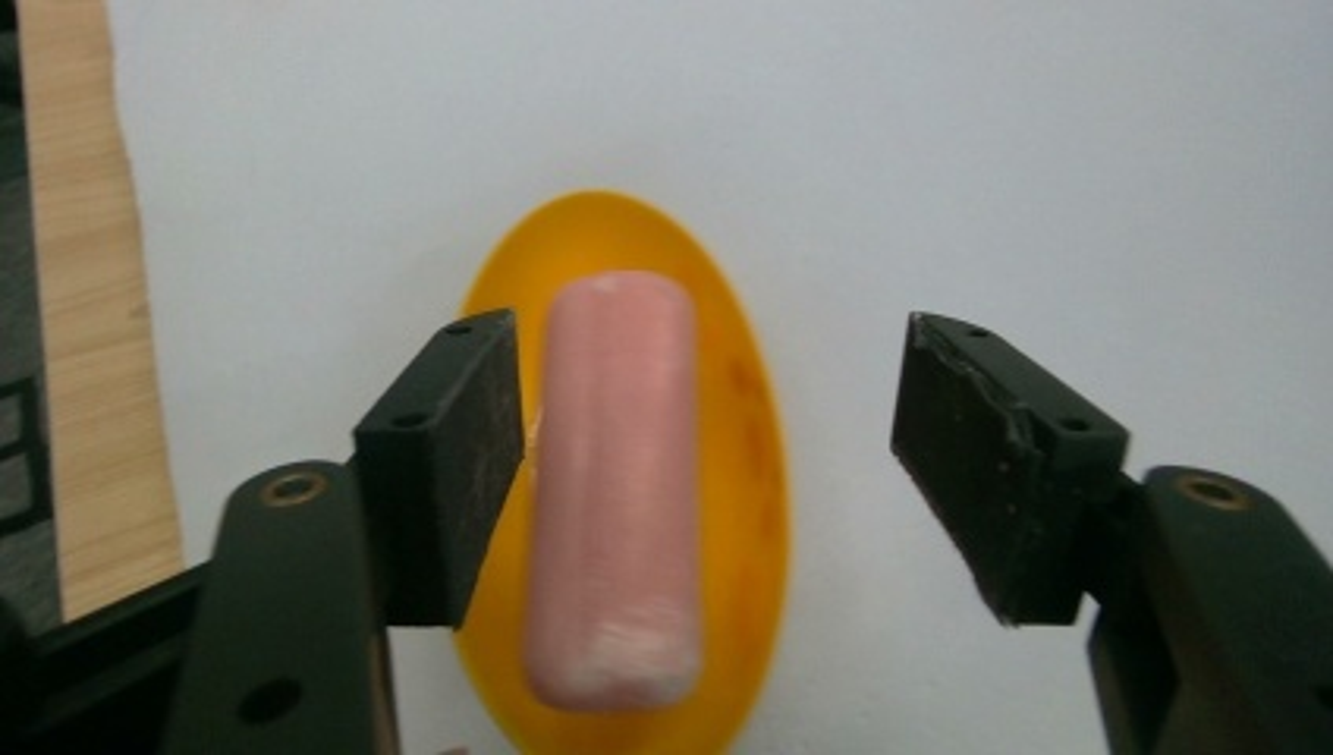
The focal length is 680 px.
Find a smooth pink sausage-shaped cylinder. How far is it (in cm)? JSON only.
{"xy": [614, 652], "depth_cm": 11.3}
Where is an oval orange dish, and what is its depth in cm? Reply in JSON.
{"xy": [595, 231], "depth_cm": 16.3}
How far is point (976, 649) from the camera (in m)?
0.179
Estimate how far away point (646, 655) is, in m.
0.114
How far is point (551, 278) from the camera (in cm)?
16.3
